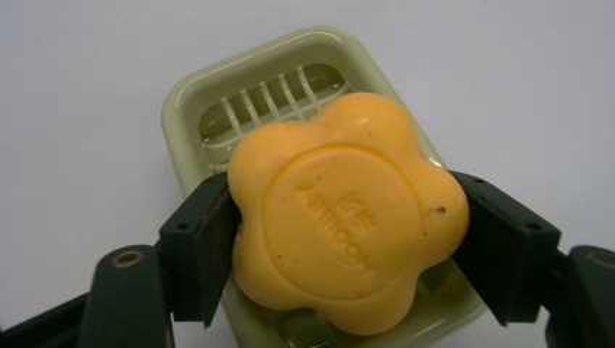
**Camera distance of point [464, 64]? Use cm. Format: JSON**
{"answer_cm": 15.9}

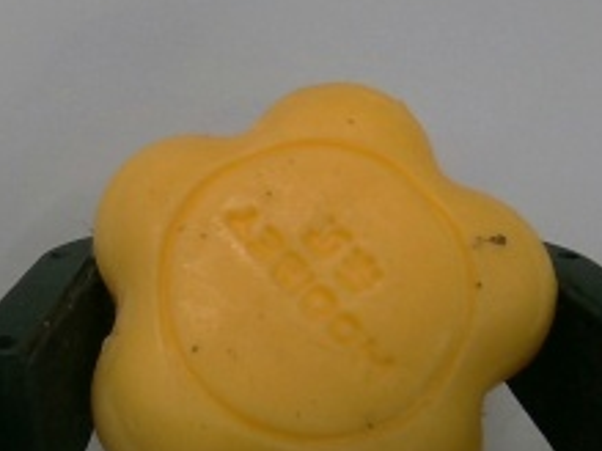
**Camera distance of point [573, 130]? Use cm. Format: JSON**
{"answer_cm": 15.0}

